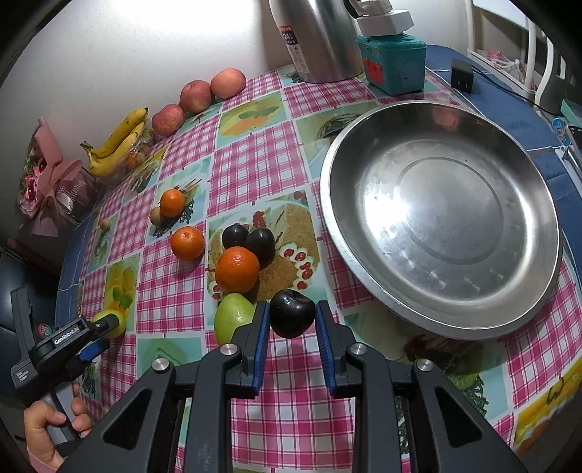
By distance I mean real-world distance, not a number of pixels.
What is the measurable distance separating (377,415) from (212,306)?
0.596 feet

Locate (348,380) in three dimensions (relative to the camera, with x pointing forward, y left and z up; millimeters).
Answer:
(64, -20, -44)

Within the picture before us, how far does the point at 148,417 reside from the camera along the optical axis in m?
0.039

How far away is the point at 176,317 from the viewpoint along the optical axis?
8.10 inches

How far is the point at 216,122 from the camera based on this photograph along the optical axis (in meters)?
0.334

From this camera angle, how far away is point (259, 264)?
0.194 metres

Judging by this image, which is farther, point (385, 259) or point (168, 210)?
point (168, 210)

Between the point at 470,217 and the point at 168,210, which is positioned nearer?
the point at 470,217

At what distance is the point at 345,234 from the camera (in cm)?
15.3

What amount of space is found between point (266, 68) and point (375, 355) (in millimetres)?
540

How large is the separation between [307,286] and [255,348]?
0.339 ft

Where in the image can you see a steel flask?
[317, 36]

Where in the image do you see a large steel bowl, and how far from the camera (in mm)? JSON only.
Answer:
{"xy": [442, 319], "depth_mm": 110}

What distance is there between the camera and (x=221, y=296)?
19.8cm

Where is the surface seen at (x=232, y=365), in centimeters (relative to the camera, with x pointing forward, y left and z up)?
(7.0, 2.1, -4.1)

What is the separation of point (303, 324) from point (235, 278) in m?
0.070

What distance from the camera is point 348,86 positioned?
0.267 metres

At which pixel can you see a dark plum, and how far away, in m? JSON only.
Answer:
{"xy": [292, 314], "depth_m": 0.116}

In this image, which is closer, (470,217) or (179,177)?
(470,217)

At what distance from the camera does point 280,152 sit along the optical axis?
246 millimetres
